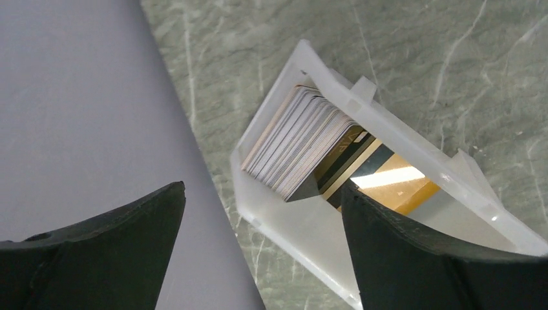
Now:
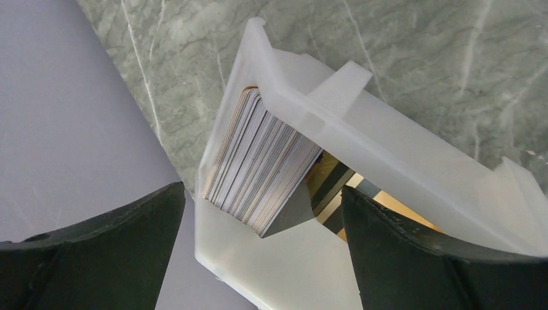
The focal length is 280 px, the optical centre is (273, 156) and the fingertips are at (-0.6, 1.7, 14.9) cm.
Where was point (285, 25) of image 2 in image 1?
[318, 46]
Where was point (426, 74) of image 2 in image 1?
[412, 90]
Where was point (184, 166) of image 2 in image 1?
[211, 150]
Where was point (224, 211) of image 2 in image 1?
[258, 180]
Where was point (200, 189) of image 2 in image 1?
[239, 163]
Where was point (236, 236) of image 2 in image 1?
[268, 198]
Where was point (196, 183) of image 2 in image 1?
[232, 160]
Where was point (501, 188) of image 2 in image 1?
[458, 169]
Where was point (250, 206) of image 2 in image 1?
[280, 177]
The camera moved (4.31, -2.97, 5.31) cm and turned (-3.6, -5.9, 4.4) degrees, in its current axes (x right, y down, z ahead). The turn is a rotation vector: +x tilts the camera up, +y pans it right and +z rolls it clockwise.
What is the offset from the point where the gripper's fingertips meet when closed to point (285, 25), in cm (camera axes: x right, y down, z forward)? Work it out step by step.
Same point in image 1: (318, 46)
Lens distortion: small
Corrected for the turn = (318, 46) rotated by (3.6, 5.9, -4.4) degrees = (340, 18)
Parallax in x = 340 - 285 = 55 px
Pixels from centre = 340 - 273 = 67 px
Depth = (focal length · move right - pixels from centre · move ahead) / parallax = (280 · 4.31 - 67 · 5.31) / 55 = (1206.8 - 355.77) / 55 = 851.03 / 55 = 15.5 cm
Right of the camera = (x - centre x) · depth / focal length = (285 - 273) · 15.5 / 280 = 0.7 cm
Down from the camera = (y - centre y) · depth / focal length = (25 - 156) · 15.5 / 280 = -7.3 cm
From the fingertips = (right, down, depth) - fingertips = (0.7, -7.3, 15.5) - (-0.6, 1.7, 14.9) = (1.3, -9.0, 0.6) cm
Would closing now pinch that exact spot? no
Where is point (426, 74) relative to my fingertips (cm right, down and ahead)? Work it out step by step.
Same point in image 1: (412, 90)
Lens distortion: small
Corrected for the turn = (412, 90) rotated by (3.6, 5.9, -4.4) degrees = (446, 54)
Parallax in x = 446 - 426 = 20 px
Pixels from centre = 446 - 273 = 173 px
Depth = (focal length · move right - pixels from centre · move ahead) / parallax = (280 · 4.31 - 173 · 5.31) / 20 = (1206.8 - 918.63) / 20 = 288.17 / 20 = 14.4 cm
Right of the camera = (x - centre x) · depth / focal length = (426 - 273) · 14.4 / 280 = 7.9 cm
Down from the camera = (y - centre y) · depth / focal length = (74 - 156) · 14.4 / 280 = -4.2 cm
From the fingertips = (right, down, depth) - fingertips = (7.9, -4.2, 14.4) - (-0.6, 1.7, 14.9) = (8.5, -5.9, -0.5) cm
Would closing now pinch that exact spot? no
